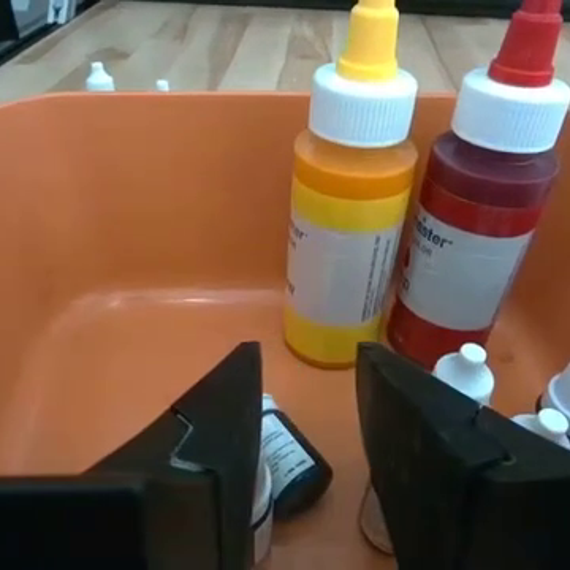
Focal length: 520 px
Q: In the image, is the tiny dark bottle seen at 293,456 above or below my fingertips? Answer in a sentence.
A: The tiny dark bottle seen at 293,456 appears below the fingertips in the image.
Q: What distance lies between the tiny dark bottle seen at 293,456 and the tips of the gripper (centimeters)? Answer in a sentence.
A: The separation between the fingertips and the tiny dark bottle seen at 293,456 measures 3.5 centimeters.
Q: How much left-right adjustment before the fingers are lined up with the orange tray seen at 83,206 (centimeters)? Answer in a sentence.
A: The left/right gap between the gripper fingers and the orange tray seen at 83,206 measures 7.7 centimeters left.
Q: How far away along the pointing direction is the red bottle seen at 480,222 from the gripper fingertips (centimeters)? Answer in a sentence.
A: The approach depth from the fingertips to the red bottle seen at 480,222 is about 4.2 centimeters.
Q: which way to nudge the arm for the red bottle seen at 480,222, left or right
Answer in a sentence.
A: For alignment with the red bottle seen at 480,222, the direction of travel is right.
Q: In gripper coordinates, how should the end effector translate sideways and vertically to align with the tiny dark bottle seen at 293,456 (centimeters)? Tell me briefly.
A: The gripper should go 0.5 centimeters left and 3.2 centimeters down.
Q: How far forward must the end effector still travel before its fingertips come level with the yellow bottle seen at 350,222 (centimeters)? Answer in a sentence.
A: The approach-axis offset between the TCP and the yellow bottle seen at 350,222 is 4.2 centimeters.
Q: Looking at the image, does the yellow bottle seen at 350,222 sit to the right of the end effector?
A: Yes
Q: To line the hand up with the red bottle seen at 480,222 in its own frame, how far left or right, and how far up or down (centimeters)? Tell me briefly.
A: Shift 4.7 centimeters right and 2.2 centimeters up.
